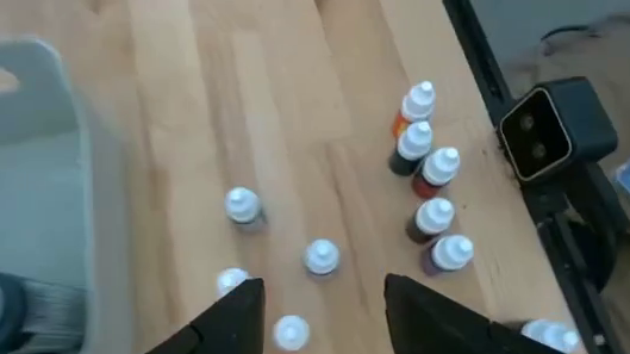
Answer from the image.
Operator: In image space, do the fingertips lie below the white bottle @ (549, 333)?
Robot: no
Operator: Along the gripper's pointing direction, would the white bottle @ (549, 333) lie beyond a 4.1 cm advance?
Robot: yes
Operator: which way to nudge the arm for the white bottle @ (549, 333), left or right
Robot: right
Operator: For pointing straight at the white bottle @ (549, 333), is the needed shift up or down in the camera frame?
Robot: down
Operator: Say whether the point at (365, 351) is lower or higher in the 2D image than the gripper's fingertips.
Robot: lower
